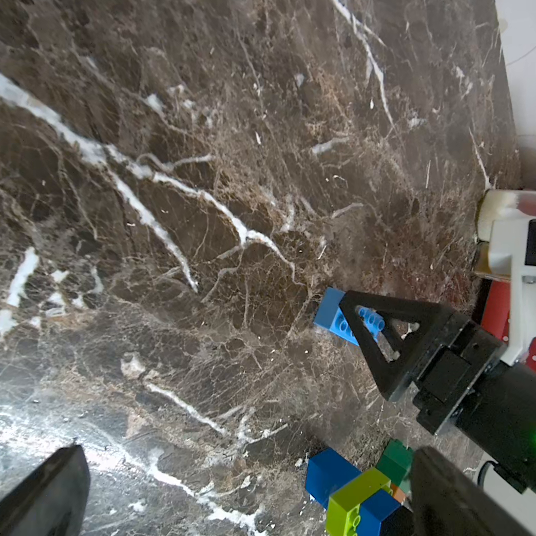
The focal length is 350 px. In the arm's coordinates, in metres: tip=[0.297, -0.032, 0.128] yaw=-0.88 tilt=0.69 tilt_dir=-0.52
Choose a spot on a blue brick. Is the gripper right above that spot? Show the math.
Blue brick: pixel (333, 472)
Going straight down, the gripper lands at: (111, 325)
Gap right in the image: about 0.178 m
Gap up in the image: about -0.173 m
Image right, in the arm's axes = (cos(yaw), sin(yaw)) = (cos(-0.88), sin(-0.88)) = (0.637, -0.771)
Image up, in the arm's axes = (-sin(yaw), cos(yaw)) = (0.771, 0.637)
Move = gap right * image right + gap up * image up = 0.178 * (0.637, -0.771) + (-0.173) * (0.771, 0.637) = (-0.020, -0.247) m
New position = tip + move = (0.297, -0.032) + (-0.020, -0.247) = (0.277, -0.279) m
Distance to move = sqrt((-0.020)^2 + (-0.247)^2) = 0.248 m
Lined up (within 0.02 m)? 0.248 >= 0.02, so no
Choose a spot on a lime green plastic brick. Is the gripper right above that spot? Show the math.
Lime green plastic brick: pixel (357, 491)
Going straight down, the gripper lands at: (111, 325)
Gap right in the image: about 0.175 m
Gap up in the image: about -0.171 m
Image right, in the arm's axes = (cos(yaw), sin(yaw)) = (cos(-0.88), sin(-0.88)) = (0.637, -0.771)
Image up, in the arm's axes = (-sin(yaw), cos(yaw)) = (0.771, 0.637)
Move = gap right * image right + gap up * image up = 0.175 * (0.637, -0.771) + (-0.171) * (0.771, 0.637) = (-0.020, -0.244) m
New position = tip + move = (0.297, -0.032) + (-0.020, -0.244) = (0.277, -0.276) m
Distance to move = sqrt((-0.020)^2 + (-0.244)^2) = 0.245 m
Lined up (within 0.02 m)? 0.245 >= 0.02, so no
